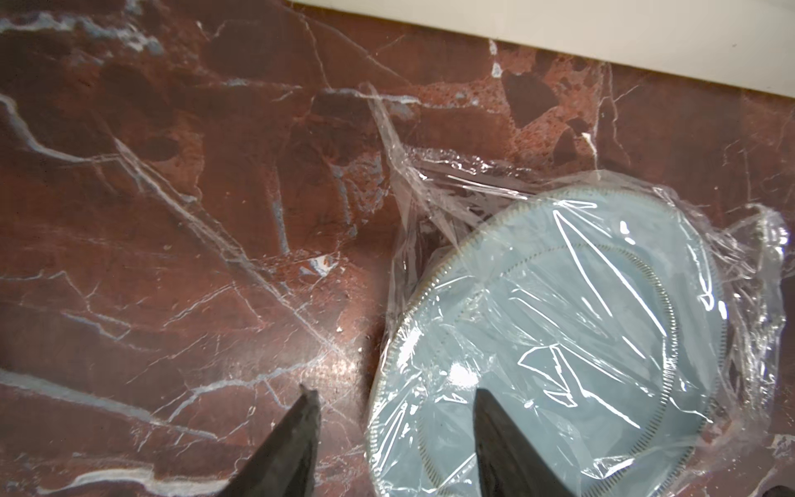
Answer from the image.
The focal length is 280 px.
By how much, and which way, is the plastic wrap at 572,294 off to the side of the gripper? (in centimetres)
10 centimetres right.
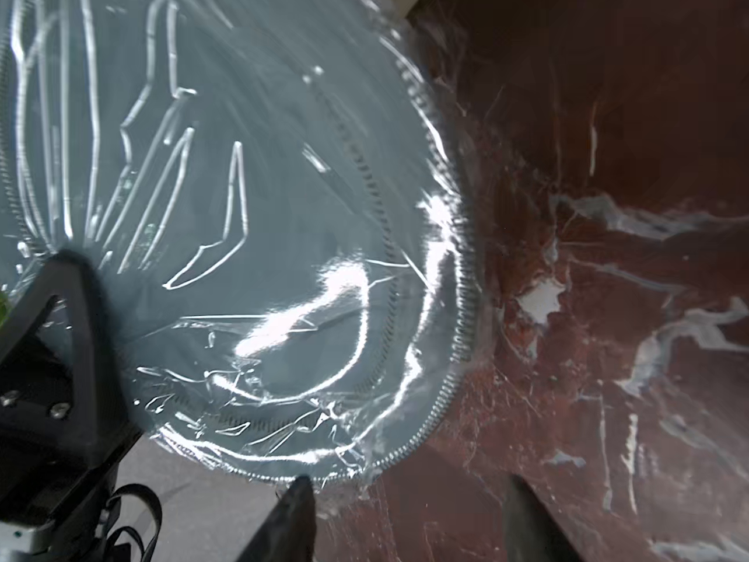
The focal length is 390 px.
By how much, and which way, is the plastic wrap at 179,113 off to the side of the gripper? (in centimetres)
7 centimetres left.
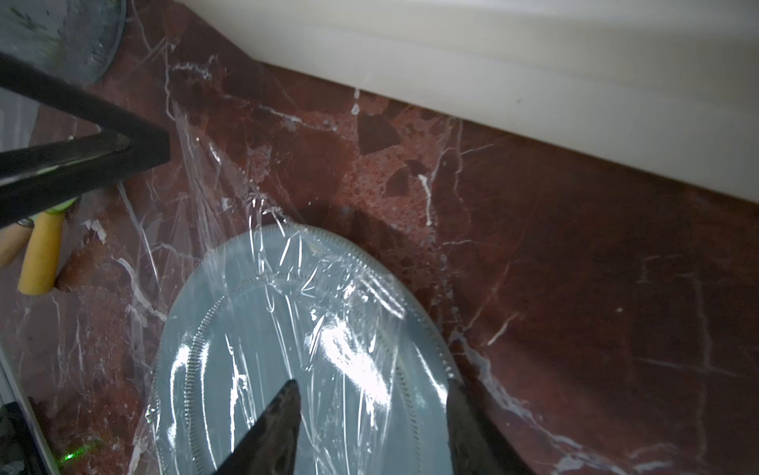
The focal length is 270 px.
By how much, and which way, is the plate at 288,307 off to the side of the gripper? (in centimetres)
5 centimetres left.
